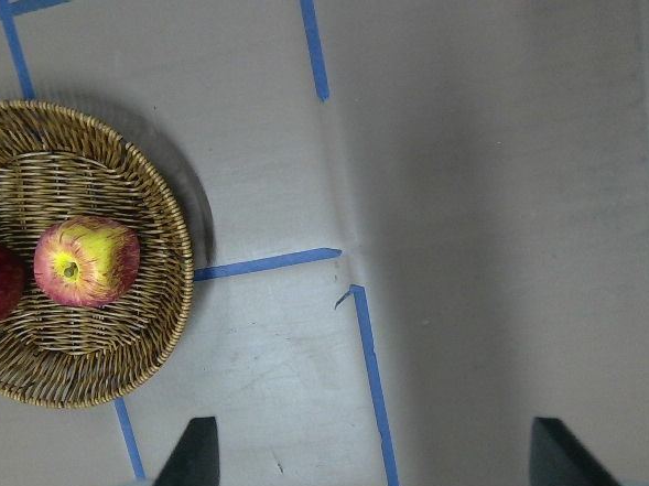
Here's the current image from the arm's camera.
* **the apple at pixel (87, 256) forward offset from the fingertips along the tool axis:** 20.6 cm
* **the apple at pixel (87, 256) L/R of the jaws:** left
